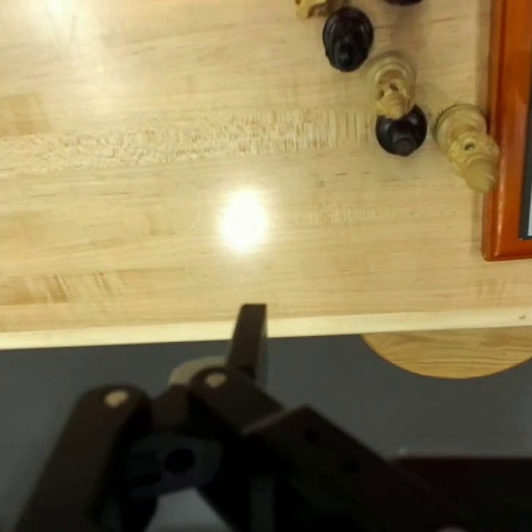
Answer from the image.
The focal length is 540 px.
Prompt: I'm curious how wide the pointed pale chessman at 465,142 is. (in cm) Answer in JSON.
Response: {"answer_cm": 2.4}

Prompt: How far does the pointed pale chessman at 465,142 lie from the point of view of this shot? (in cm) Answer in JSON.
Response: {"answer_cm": 28.4}

